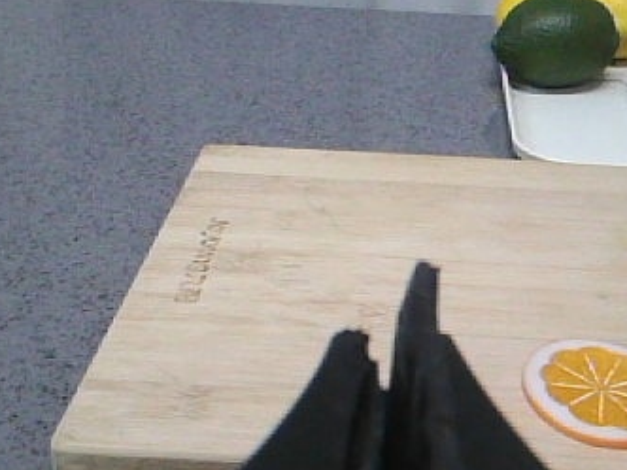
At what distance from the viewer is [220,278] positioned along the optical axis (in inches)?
16.26

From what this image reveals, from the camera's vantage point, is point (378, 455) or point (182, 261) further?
point (182, 261)

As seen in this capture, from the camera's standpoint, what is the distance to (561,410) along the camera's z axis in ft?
1.08

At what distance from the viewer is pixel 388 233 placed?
446 mm

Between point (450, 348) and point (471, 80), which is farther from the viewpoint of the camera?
point (471, 80)

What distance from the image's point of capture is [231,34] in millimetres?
745

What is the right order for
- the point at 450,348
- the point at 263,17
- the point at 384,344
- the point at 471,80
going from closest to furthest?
1. the point at 450,348
2. the point at 384,344
3. the point at 471,80
4. the point at 263,17

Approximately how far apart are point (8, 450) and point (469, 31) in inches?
21.07

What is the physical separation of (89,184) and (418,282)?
416 mm

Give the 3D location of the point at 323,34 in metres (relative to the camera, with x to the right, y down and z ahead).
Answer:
(0.008, -0.163, 0.747)

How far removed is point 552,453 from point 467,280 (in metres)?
0.11

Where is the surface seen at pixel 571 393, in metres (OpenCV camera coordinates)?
(0.095, 0.059, 0.338)

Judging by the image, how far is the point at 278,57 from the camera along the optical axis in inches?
27.69

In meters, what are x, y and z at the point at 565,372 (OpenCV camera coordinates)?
(0.096, 0.053, 0.348)

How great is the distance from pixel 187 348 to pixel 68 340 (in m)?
0.06

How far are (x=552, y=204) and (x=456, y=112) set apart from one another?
161 mm

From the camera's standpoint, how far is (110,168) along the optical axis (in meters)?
0.54

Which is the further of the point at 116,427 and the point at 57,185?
the point at 57,185

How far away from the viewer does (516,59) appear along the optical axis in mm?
622

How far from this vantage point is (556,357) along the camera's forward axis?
356 mm

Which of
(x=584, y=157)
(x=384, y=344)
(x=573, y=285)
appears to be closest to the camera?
(x=384, y=344)

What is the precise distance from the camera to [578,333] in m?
0.38

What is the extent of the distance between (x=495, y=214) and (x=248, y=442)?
7.57 inches
